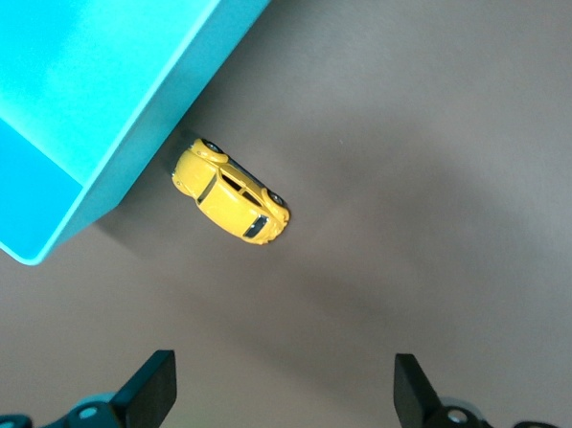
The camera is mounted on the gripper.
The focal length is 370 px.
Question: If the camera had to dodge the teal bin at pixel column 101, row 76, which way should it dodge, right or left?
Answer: right

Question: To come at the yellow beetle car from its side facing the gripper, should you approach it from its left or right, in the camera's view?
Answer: right

